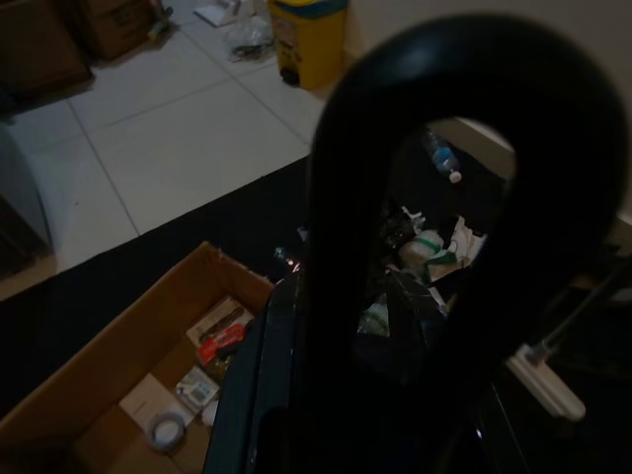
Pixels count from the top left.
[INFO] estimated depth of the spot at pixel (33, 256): 80.4 cm
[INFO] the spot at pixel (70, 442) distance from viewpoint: 57.5 cm
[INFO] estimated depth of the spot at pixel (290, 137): 114.7 cm
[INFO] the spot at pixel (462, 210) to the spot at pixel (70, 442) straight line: 80.8 cm
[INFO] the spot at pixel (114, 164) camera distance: 108.0 cm
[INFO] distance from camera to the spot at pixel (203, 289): 67.0 cm
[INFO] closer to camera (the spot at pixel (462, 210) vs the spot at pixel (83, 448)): The spot at pixel (83, 448)
